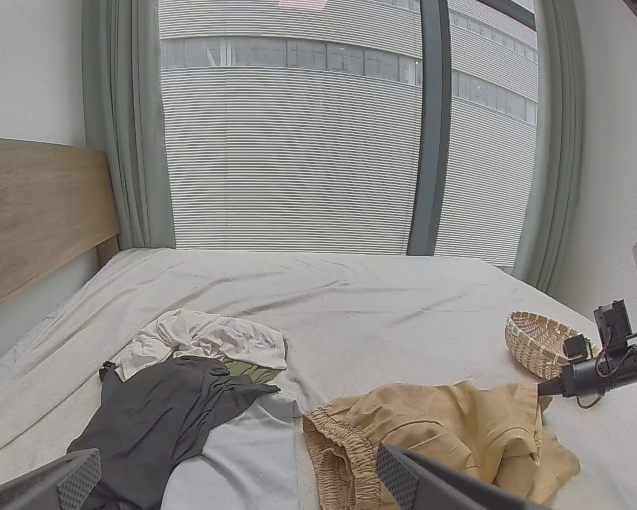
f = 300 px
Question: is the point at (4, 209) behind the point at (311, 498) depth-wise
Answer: Yes

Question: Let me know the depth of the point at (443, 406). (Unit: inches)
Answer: 17.6 inches

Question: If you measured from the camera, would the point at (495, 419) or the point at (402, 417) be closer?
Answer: The point at (402, 417)

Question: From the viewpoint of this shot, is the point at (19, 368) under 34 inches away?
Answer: Yes

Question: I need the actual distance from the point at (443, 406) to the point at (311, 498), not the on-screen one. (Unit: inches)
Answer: 10.1 inches

